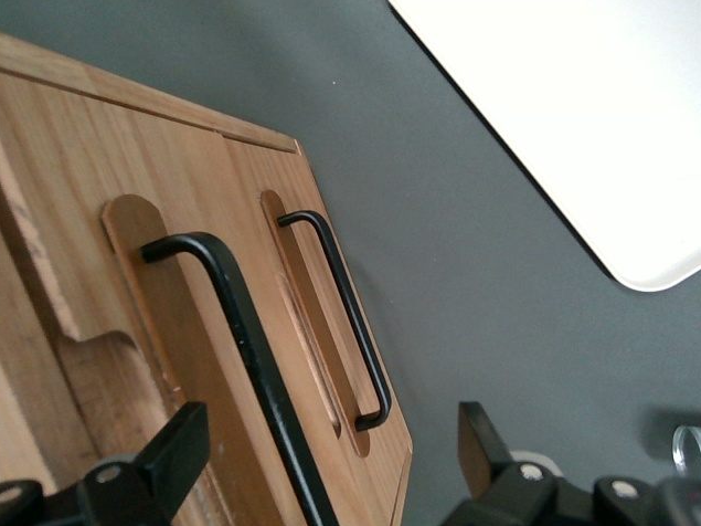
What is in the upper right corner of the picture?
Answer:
A white, flat object with a rounded corner
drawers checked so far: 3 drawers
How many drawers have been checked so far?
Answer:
3 drawers
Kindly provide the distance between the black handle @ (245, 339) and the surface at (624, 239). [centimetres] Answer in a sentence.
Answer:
I get 35.6 cm.
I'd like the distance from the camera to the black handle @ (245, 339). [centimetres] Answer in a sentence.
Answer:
I'd estimate 16.1 cm.
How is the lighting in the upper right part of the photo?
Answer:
It is very bright there, with the pale surface looking washed out.
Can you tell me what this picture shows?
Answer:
A tilted view of a light wooden piece with black bar handles on a grey surface, with a white panel-like object at the upper right and dark gripper parts along the bottom.
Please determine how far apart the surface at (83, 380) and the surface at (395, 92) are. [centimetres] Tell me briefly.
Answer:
Somewhere around 35.4 cm.
